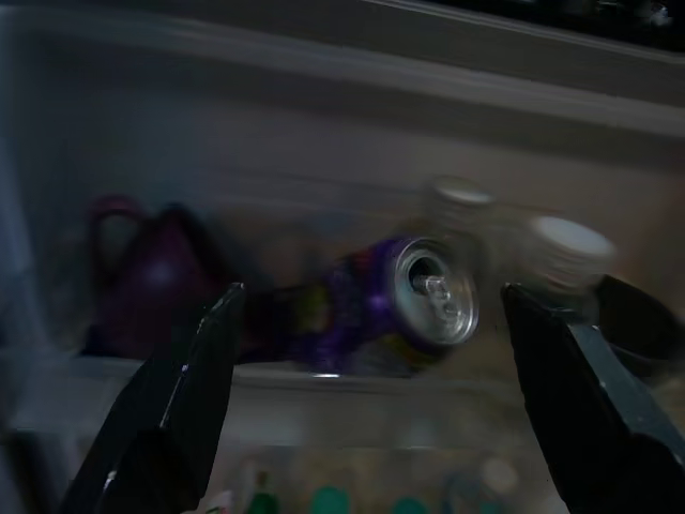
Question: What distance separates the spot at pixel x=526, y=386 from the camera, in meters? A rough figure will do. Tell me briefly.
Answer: About 0.09 metres from the camera.

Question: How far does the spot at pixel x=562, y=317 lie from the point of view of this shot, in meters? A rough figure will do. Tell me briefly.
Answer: Roughly 0.08 metres.

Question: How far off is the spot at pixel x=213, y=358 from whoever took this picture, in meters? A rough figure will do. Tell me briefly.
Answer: It's roughly 0.09 metres from the lens.

